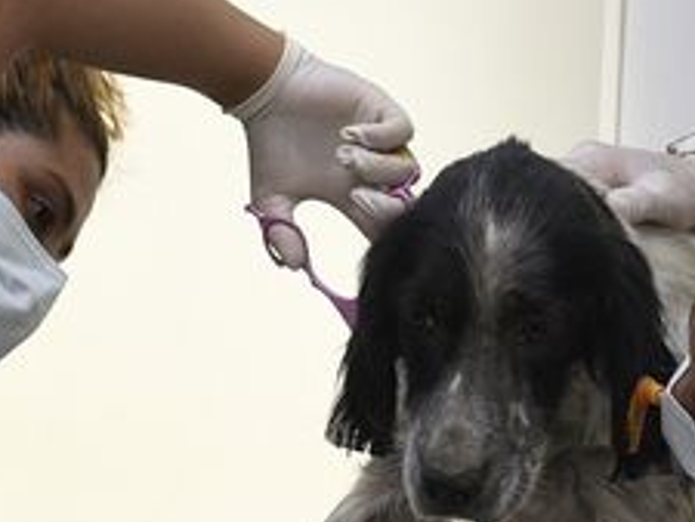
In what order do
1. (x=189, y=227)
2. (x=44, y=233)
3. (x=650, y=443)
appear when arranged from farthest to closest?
(x=189, y=227), (x=44, y=233), (x=650, y=443)

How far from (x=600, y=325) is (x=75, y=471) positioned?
2294mm

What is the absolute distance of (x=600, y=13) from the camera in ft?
11.8

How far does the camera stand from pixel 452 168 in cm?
177

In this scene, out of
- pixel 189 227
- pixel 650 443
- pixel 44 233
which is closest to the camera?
pixel 650 443

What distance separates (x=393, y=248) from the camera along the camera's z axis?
1771 millimetres

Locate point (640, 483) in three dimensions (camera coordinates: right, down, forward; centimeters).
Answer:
(25, 19, 176)

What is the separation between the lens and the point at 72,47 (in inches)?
69.7

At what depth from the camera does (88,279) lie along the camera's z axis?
12.6 feet

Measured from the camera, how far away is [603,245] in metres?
1.73

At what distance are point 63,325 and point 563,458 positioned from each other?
2209mm

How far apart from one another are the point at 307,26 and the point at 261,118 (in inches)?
70.2

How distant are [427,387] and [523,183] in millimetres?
188

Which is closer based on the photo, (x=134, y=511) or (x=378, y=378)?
(x=378, y=378)

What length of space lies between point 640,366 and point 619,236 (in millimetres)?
115

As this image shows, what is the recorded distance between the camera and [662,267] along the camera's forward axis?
190cm

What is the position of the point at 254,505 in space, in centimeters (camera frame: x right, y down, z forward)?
(-17, 45, 377)

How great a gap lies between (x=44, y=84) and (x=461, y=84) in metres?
1.67

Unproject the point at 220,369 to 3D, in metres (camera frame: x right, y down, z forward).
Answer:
(-0.23, 0.20, 3.79)

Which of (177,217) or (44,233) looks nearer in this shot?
(44,233)

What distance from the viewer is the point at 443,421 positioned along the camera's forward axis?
168cm

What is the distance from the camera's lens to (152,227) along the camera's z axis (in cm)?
382
